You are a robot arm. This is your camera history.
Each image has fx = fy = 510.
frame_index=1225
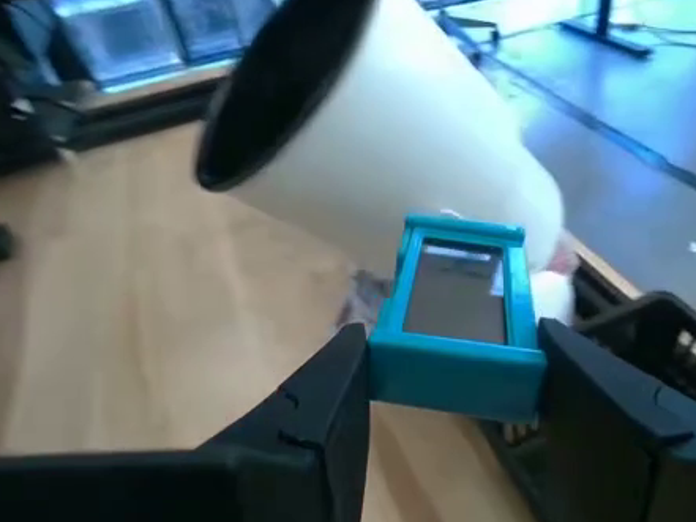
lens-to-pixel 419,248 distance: 5.0 inches
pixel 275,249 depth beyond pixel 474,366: 11.7 inches
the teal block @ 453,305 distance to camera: 4.2 inches
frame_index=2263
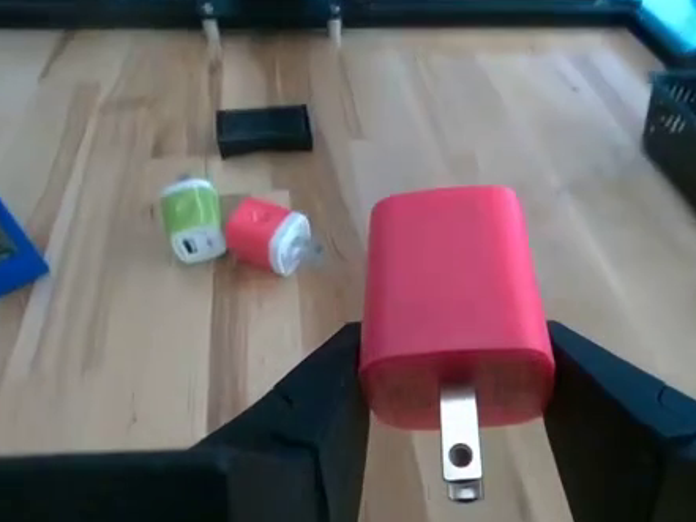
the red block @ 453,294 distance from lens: 3.1 inches
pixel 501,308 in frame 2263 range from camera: 3.1 inches
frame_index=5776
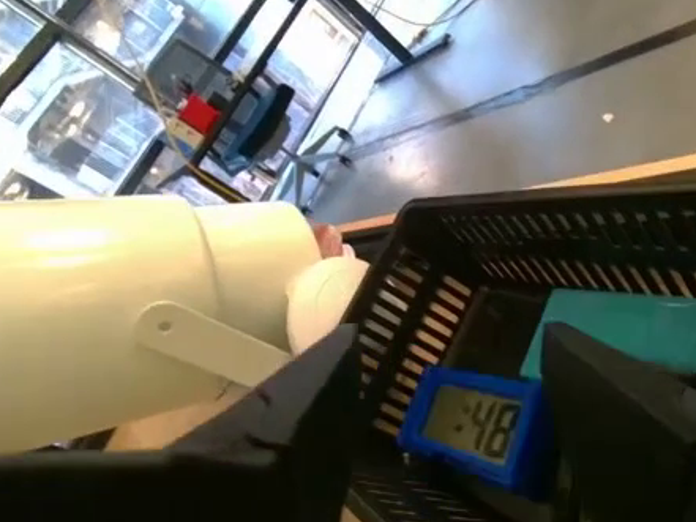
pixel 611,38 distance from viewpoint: 67.1 inches
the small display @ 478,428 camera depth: 6.5 inches
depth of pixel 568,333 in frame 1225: 3.7 inches
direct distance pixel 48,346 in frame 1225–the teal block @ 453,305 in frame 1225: 12.9 inches
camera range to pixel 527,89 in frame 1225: 97.5 inches
